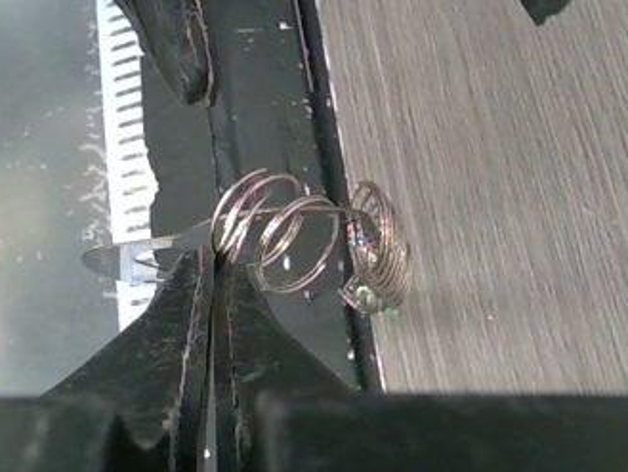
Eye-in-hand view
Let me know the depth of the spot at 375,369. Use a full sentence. Seen from the camera, the spot at 375,369 lies at a depth of 383 millimeters.
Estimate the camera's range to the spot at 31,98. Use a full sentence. In this image, the depth of the spot at 31,98 is roughly 460 millimeters.
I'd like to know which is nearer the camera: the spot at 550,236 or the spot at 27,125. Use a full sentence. The spot at 550,236 and the spot at 27,125 differ in depth, and the closer of them is the spot at 550,236.
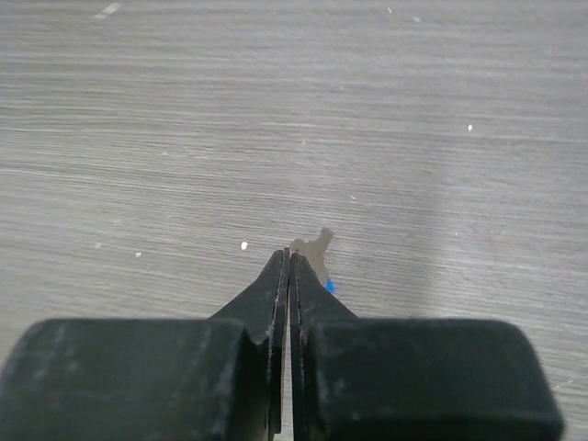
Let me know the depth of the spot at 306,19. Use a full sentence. Seen from the camera, the spot at 306,19 lies at a depth of 273 millimeters.
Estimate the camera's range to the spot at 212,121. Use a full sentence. In this image, the depth of the spot at 212,121 is roughly 270 millimeters.
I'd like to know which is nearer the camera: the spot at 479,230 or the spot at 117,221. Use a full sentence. The spot at 479,230 and the spot at 117,221 differ in depth, and the closer of them is the spot at 479,230.
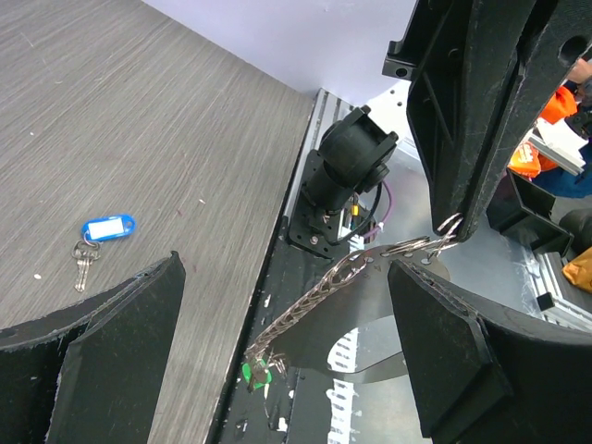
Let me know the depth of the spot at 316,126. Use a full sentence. Seen from the camera, the spot at 316,126 lies at a depth of 646 millimeters.
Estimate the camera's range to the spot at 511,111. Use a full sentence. In this image, the depth of the spot at 511,111 is roughly 135 millimeters.
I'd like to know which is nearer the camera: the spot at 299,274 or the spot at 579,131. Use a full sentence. The spot at 299,274 and the spot at 579,131 differ in depth, and the closer of them is the spot at 299,274.
